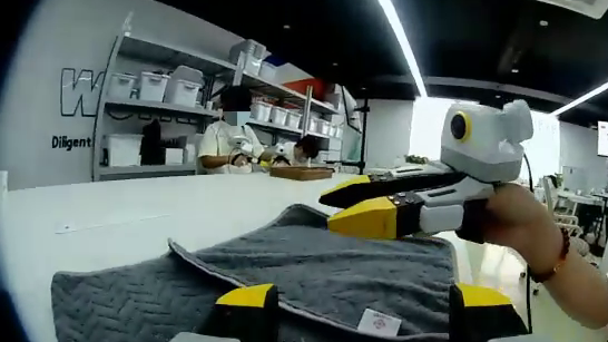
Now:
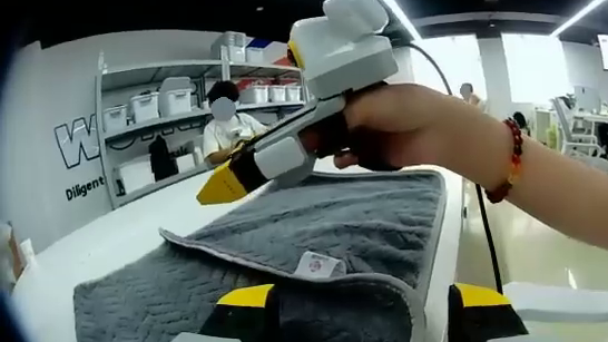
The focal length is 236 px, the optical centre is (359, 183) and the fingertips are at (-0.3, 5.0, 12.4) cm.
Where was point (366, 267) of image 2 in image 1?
[413, 326]
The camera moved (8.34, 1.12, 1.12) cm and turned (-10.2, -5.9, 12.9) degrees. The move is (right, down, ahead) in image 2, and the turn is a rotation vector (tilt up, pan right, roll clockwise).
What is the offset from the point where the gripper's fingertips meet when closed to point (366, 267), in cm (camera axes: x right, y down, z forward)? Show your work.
In image 1: (413, 326)
Lens distortion: too large to triangulate
Depth by eye: about 18.1 cm
Right of the camera: about 0.6 cm
Down from the camera: about 6.8 cm
From the fingertips = (right, down, depth) - fingertips = (0.6, 6.8, 18.1) - (-0.3, 5.0, 12.4) = (0.9, 1.8, 5.7) cm
Would closing now pinch that exact spot? no
